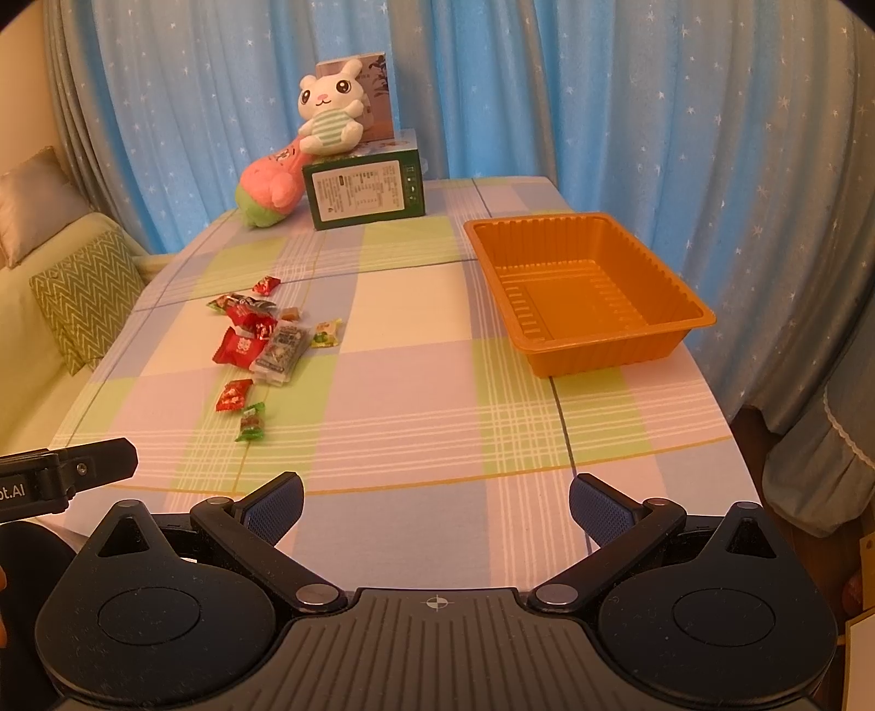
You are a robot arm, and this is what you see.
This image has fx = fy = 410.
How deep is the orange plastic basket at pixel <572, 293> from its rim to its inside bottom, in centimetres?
About 6.4 cm.
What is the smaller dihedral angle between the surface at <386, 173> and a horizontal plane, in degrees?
About 87°.
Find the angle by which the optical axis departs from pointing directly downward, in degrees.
About 49°.
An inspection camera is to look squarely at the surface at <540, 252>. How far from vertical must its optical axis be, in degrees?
About 73°.
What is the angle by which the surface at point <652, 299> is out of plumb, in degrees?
About 15°.
